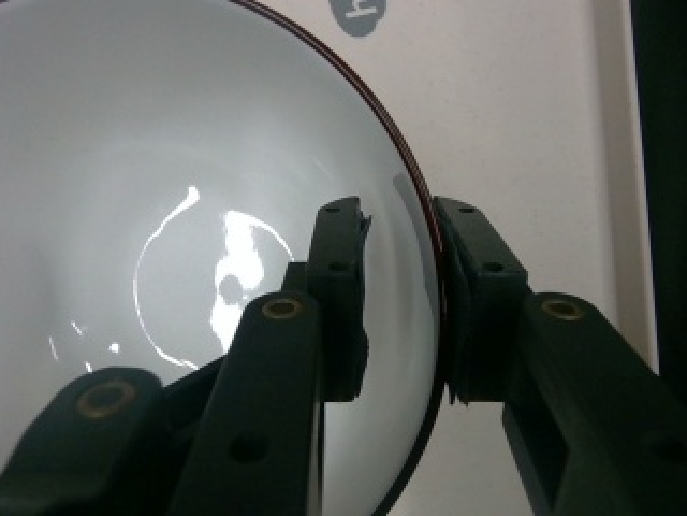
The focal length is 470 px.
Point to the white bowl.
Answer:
(121, 259)

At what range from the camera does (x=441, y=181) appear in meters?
0.153

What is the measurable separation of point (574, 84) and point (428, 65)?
50 mm

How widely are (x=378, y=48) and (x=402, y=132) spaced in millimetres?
28

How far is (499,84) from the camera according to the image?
0.152m

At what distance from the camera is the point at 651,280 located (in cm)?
14.9

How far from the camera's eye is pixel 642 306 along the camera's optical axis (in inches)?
5.90

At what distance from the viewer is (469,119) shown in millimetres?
152

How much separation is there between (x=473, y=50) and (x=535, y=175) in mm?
46

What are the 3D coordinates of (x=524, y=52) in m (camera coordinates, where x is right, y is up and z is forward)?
(0.061, 0.068, 0.152)

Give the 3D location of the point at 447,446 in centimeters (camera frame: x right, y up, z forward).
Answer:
(3.5, -6.3, 15.6)

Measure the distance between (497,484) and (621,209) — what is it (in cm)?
10.2

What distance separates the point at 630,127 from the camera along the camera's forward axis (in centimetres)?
14.9

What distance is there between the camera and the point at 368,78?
151mm

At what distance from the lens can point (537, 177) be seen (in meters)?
0.153
